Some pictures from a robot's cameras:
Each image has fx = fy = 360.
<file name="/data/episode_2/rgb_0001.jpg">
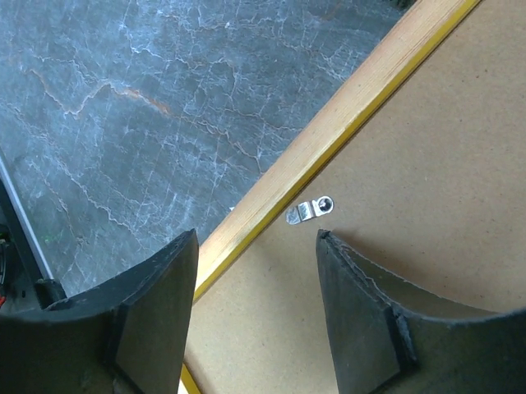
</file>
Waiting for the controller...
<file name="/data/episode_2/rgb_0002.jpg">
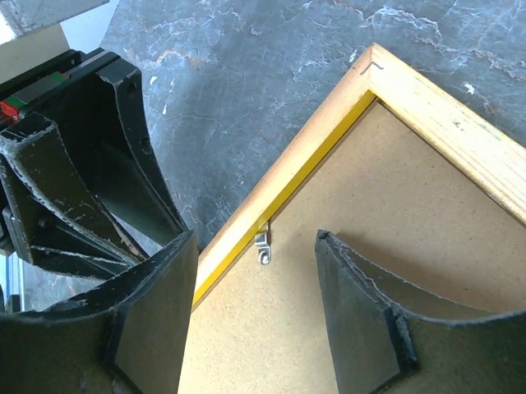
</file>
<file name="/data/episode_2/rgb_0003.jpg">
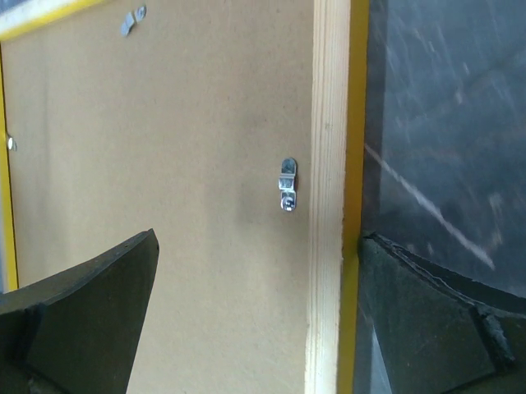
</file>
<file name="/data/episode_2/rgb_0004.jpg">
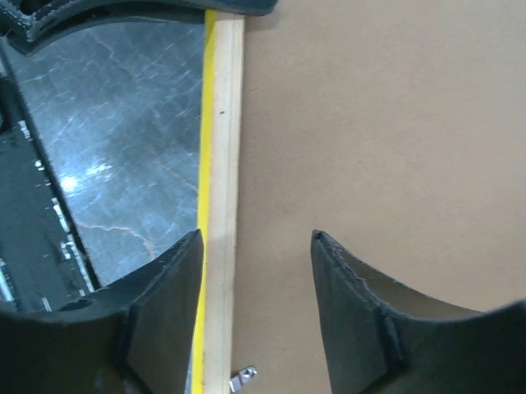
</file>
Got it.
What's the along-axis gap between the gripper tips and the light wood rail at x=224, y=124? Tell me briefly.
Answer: 5.9 centimetres in the pointing direction.
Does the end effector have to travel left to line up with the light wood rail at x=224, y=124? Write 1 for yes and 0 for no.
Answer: 1
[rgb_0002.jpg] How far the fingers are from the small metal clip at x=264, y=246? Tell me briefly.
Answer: Looks like 3.1 centimetres.
